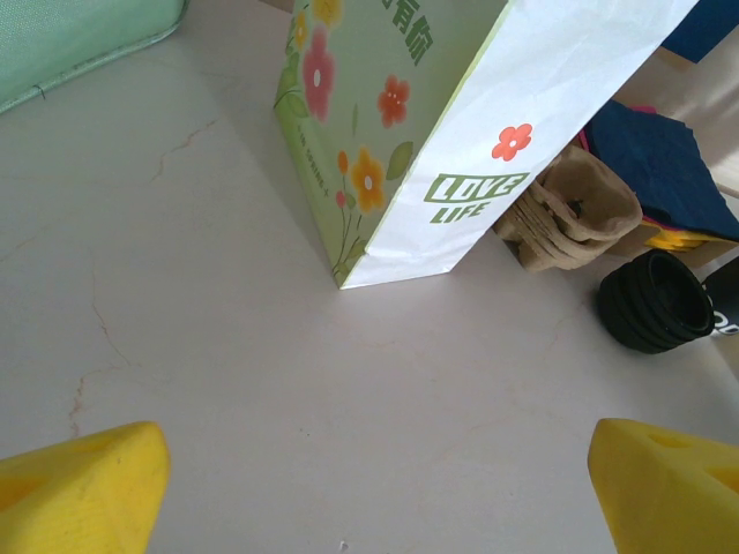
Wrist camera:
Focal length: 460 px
> Would you say the paper bag at <462, 139> or point <231, 195> is farther from the camera? Answer in a sentence.
Point <231, 195>, it's more distant.
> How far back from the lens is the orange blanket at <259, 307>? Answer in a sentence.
This image doesn't seem to have an orange blanket in it.
